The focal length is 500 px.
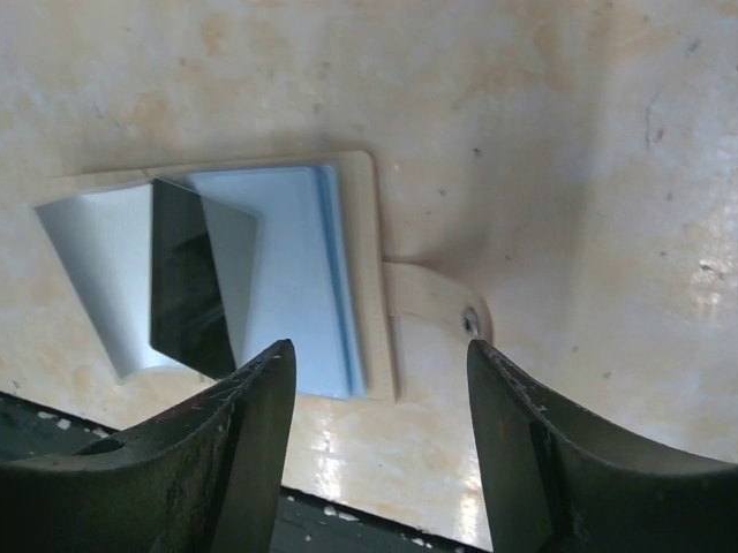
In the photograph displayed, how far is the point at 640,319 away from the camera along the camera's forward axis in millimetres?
159

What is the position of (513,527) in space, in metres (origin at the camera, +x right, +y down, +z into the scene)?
(0.028, 0.048, 0.093)

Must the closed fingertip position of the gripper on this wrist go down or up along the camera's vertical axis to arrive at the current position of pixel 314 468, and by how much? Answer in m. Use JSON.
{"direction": "down", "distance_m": 0.072}

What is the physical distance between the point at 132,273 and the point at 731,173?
0.235 m

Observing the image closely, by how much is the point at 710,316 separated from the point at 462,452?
107mm

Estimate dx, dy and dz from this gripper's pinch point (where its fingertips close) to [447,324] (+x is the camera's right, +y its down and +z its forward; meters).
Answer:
(0.026, -0.003, 0.040)

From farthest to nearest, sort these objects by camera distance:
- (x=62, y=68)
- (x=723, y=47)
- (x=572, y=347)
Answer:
(x=62, y=68) > (x=572, y=347) > (x=723, y=47)

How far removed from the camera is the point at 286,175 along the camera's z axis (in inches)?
7.35

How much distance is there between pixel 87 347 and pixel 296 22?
0.213 meters

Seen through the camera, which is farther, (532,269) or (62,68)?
(62,68)

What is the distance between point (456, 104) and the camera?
0.162 meters

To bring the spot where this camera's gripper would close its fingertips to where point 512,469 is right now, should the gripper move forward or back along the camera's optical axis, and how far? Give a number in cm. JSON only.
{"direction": "back", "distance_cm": 5.5}

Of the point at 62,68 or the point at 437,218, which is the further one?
the point at 62,68

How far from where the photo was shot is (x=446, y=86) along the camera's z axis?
0.528 feet

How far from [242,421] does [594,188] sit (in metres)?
0.124

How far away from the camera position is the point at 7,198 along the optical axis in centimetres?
26.8

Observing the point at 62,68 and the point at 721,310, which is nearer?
the point at 721,310

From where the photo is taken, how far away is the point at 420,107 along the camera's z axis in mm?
167

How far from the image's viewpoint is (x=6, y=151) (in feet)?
0.840

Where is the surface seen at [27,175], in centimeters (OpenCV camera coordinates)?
(-17.0, -5.0, 25.6)

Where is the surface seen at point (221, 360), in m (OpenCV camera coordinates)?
(-0.065, 0.037, 0.225)

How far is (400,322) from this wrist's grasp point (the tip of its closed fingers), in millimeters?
49

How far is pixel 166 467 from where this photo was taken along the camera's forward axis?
0.207 feet

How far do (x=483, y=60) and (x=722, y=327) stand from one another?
113mm

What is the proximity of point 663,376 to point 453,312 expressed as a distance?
74 mm

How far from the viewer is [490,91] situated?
6.15 inches

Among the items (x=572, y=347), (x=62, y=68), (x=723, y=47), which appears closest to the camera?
(x=723, y=47)
